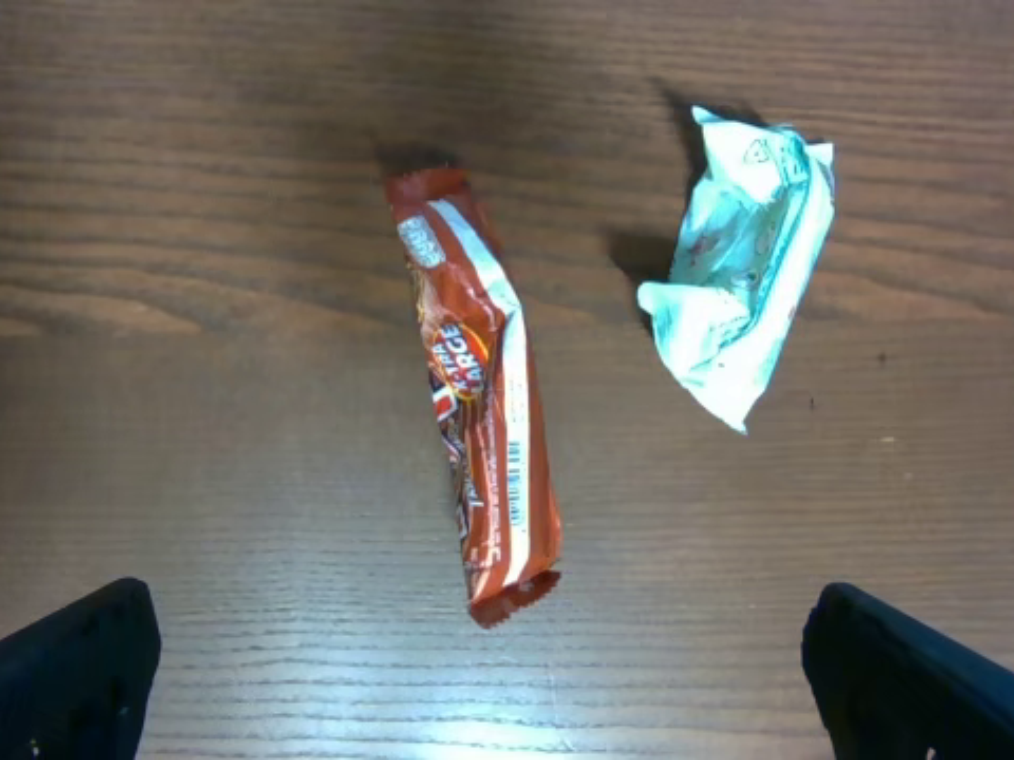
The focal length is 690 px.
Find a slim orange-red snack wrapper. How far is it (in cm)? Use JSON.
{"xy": [474, 330], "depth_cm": 25.8}
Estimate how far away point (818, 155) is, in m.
0.269
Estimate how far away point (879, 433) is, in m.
0.299
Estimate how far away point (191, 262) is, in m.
0.274
